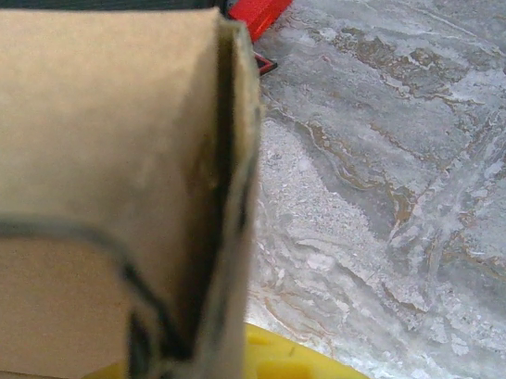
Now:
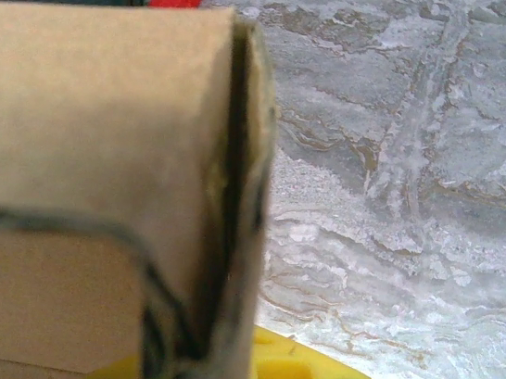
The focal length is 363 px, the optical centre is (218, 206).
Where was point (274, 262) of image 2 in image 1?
[286, 281]
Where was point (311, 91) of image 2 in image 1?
[365, 128]
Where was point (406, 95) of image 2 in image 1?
[460, 154]
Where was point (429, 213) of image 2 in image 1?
[447, 277]
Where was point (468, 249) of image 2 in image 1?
[475, 322]
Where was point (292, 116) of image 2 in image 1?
[339, 148]
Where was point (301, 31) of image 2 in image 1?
[373, 63]
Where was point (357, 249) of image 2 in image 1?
[365, 291]
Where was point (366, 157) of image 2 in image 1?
[400, 206]
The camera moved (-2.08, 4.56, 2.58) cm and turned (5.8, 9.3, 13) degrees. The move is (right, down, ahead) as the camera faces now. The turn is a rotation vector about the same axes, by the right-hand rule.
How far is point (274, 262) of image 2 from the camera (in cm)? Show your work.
Same point in image 1: (286, 281)
Lens distortion: small
Without the rotation = (286, 281) rotated by (-5.8, -9.3, -13) degrees = (247, 307)
Shift in y = 307 - 262 = 45 px
Pixels from centre = 307 - 206 = 101 px
Depth = (focal length · move down - pixels from centre · move ahead) / shift = (363 · 4.56 - 101 · 2.58) / 45 = (1655.28 - 260.58) / 45 = 1394.7 / 45 = 31.0 cm
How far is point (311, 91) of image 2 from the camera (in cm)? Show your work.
Same point in image 1: (365, 128)
Lens distortion: small
Without the rotation = (365, 128) rotated by (-5.8, -9.3, -13) degrees = (283, 146)
Shift in y = 146 - 91 = 55 px
Pixels from centre = 146 - 206 = -60 px
Depth = (focal length · move down - pixels from centre · move ahead) / shift = (363 · 4.56 - (-60) · 2.58) / 55 = (1655.28 - (-154.8)) / 55 = 1810.08 / 55 = 32.9 cm
